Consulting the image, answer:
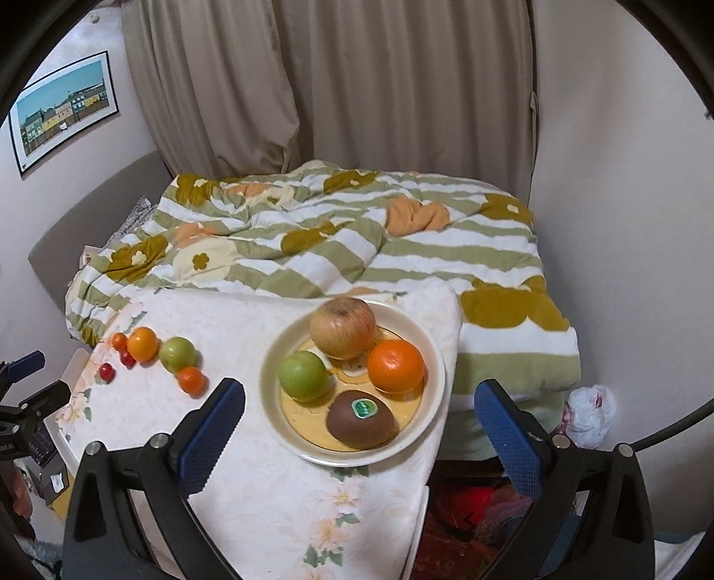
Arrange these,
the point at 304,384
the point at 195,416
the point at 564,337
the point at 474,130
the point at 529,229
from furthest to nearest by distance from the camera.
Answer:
the point at 474,130, the point at 529,229, the point at 564,337, the point at 304,384, the point at 195,416

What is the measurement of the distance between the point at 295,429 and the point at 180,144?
181.1cm

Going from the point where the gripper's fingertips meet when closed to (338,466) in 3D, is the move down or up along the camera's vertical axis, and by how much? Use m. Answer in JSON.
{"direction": "down", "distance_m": 0.104}

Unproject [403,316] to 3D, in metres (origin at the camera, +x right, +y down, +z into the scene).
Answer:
(0.053, 0.014, 0.319)

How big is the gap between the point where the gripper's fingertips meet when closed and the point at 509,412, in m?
0.07

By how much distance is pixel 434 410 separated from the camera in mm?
234

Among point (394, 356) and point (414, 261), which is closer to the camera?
point (394, 356)

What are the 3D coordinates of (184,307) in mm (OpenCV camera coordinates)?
(-313, 5, 427)

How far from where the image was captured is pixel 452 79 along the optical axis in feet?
2.77

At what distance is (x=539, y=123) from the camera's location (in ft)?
2.52

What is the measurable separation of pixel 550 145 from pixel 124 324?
1.43 meters

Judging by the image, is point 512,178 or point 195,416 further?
point 512,178

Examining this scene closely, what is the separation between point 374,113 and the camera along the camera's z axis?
3.531 ft

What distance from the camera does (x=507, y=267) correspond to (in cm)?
65.2

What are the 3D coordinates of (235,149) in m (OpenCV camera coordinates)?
(-0.666, -0.848, 1.212)

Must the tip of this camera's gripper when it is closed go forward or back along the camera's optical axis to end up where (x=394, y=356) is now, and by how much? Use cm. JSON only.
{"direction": "forward", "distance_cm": 13.5}

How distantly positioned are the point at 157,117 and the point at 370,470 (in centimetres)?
201.3

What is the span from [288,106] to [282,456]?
52.99 inches

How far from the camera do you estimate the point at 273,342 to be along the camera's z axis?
311 millimetres

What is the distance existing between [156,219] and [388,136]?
120.3 cm

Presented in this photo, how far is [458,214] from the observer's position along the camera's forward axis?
2.731 feet

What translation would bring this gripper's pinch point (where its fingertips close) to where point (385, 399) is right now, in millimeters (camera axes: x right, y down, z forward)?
(28, 64, 149)

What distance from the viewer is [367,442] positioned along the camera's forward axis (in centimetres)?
22.7

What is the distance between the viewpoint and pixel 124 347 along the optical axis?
364mm

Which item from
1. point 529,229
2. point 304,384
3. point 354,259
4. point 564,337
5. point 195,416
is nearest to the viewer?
point 195,416

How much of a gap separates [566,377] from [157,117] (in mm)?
2186

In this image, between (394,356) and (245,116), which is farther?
(245,116)
